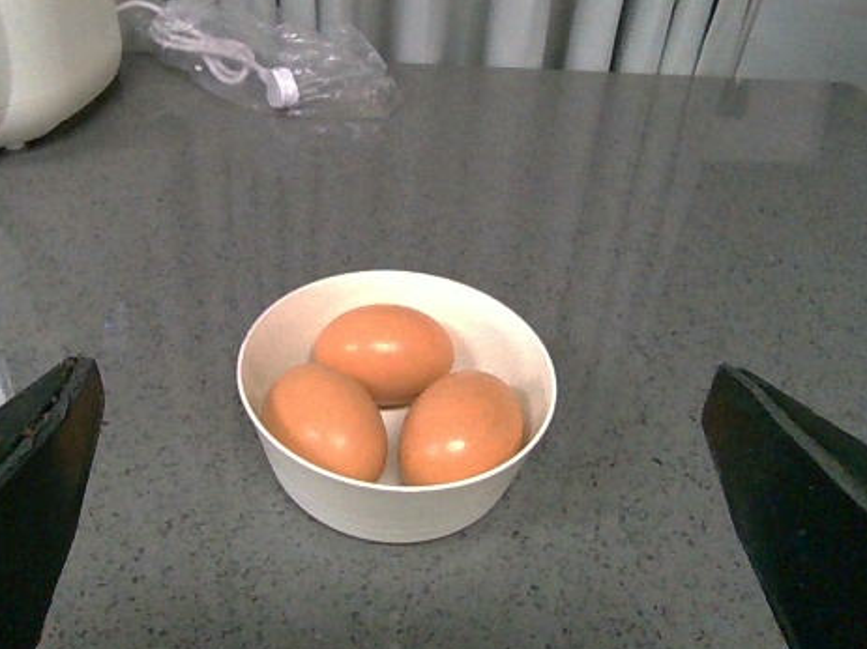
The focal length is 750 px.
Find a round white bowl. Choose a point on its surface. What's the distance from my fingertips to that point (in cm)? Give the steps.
Where the fingertips would meet: at (389, 386), depth ≈ 10.0 cm
Round white bowl: at (386, 515), depth ≈ 24.7 cm
Forward = object depth - fingertip depth = 24.7 - 10.0 = 14.7 cm
Right of the fingertips ≈ 1.1 cm
Down from the fingertips ≈ 7.6 cm
Distance = √(forward² + right² + down²) = √(14.7² + 1.1² + 7.6²) = 16.6 cm
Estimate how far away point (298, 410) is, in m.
0.27
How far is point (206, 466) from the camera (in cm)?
29.4
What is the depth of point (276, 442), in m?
0.25
